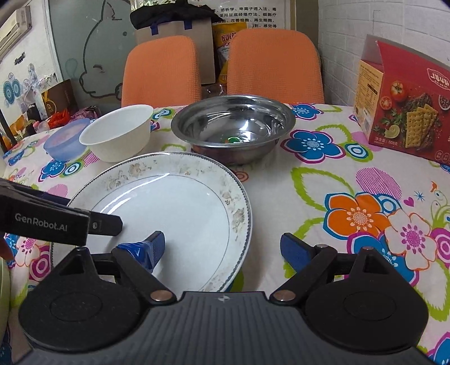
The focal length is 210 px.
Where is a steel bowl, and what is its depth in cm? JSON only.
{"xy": [233, 129], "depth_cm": 26.8}
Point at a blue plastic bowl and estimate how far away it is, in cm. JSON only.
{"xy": [63, 145], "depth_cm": 25.0}
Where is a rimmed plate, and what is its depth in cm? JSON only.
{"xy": [185, 195], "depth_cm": 19.8}
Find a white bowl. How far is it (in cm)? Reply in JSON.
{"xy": [124, 126], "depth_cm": 29.8}
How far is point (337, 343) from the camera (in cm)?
3.3
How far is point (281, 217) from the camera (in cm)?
17.7
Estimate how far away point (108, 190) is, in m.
0.198
